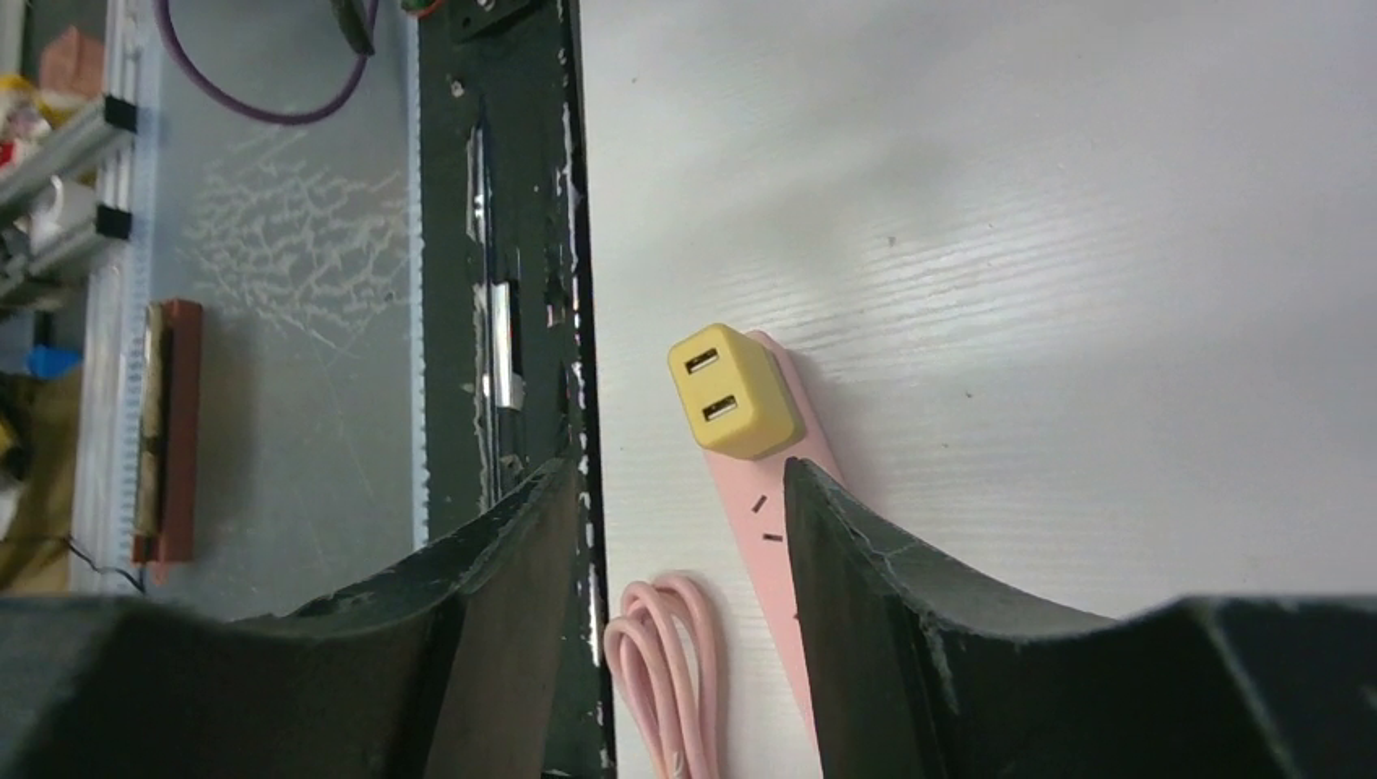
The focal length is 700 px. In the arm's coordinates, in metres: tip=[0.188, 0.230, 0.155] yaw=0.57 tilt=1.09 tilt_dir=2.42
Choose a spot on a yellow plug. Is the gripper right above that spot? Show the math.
Yellow plug: pixel (729, 382)
Where the gripper would land: (857, 478)
Error right in the picture ≈ -0.022 m
Error up in the picture ≈ 0.031 m
Picture right, in the arm's axes = (cos(yaw), sin(yaw)) = (cos(0.57), sin(0.57)) = (0.842, 0.540)
Picture up, in the arm's axes = (-sin(yaw), cos(yaw)) = (-0.540, 0.842)
Move = error right × picture right + error up × picture up = -0.022 × (0.842, 0.540) + 0.031 × (-0.540, 0.842) = (-0.035, 0.014) m
New position = tip + move = (0.188, 0.230) + (-0.035, 0.014) = (0.153, 0.244) m
Length of the move = √((-0.035)² + 0.014²) = 0.038 m
Lined up (within 0.02 m)? 0.038 ≥ 0.02, so no
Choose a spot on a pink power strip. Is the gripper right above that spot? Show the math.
Pink power strip: pixel (747, 479)
Where the gripper would land: (857, 478)
Error right in the picture ≈ -0.035 m
Error up in the picture ≈ 0.000 m
Picture right, in the arm's axes = (cos(yaw), sin(yaw)) = (cos(0.57), sin(0.57)) = (0.842, 0.540)
Picture up, in the arm's axes = (-sin(yaw), cos(yaw)) = (-0.540, 0.842)
Move = error right × picture right + error up × picture up = -0.035 × (0.842, 0.540) + 0.000 × (-0.540, 0.842) = (-0.029, -0.019) m
New position = tip + move = (0.188, 0.230) + (-0.029, -0.019) = (0.159, 0.211) m
Length of the move = √((-0.029)² + (-0.019)²) = 0.035 m
Lined up (within 0.02 m)? 0.035 ≥ 0.02, so no
